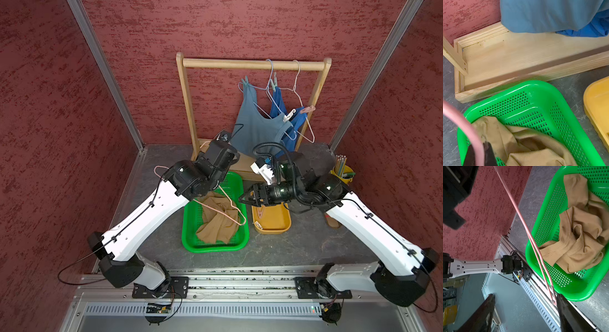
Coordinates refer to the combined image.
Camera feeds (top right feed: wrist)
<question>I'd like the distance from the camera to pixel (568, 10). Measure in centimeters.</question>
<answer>From where the picture was taken, pixel (568, 10) is about 39.7 cm away.</answer>
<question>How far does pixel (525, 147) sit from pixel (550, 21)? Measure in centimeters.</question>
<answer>The estimated distance from pixel (525, 147) to pixel (550, 21) is 33.1 cm.</answer>
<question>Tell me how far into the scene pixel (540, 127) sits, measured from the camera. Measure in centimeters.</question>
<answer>Pixel (540, 127) sits 44.6 cm from the camera.</answer>
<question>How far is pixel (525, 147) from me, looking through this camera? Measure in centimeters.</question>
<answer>The camera sees pixel (525, 147) at a depth of 40.2 cm.</answer>
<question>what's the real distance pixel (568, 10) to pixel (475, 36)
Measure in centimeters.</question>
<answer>The distance of pixel (568, 10) from pixel (475, 36) is about 32.1 cm.</answer>
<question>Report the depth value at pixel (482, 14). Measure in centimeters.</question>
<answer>Relative to the camera, pixel (482, 14) sits at a depth of 52.4 cm.</answer>
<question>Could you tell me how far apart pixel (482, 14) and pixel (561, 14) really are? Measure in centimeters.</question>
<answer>distance from pixel (482, 14) to pixel (561, 14) is roughly 27.5 cm</answer>
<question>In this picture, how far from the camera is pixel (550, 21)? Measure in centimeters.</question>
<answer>Relative to the camera, pixel (550, 21) sits at a depth of 46.8 cm.</answer>
